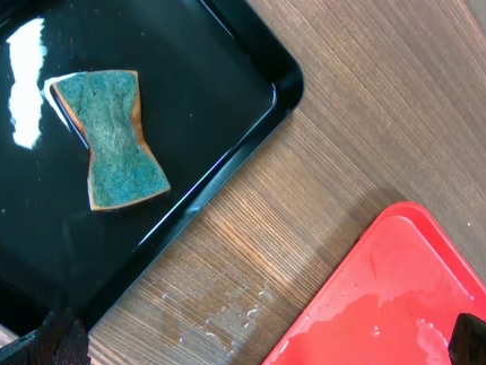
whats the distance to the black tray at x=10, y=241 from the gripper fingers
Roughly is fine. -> About 23 cm.
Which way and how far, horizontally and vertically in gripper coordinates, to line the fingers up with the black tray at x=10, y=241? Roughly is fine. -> 18 cm left; 6 cm down.
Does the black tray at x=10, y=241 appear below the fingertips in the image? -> No.
